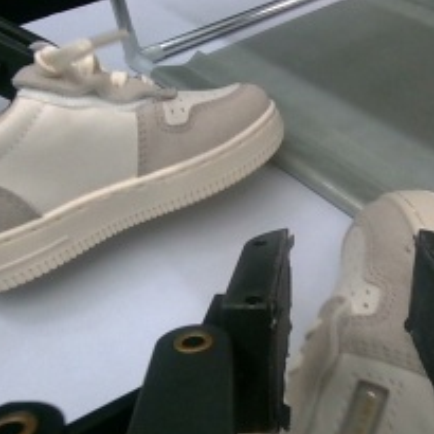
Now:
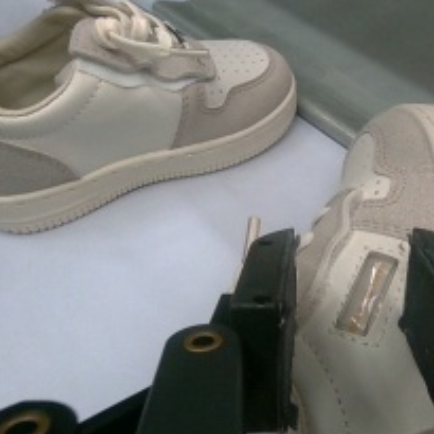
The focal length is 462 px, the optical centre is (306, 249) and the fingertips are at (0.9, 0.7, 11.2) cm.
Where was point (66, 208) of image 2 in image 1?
[33, 255]
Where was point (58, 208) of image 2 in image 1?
[24, 255]
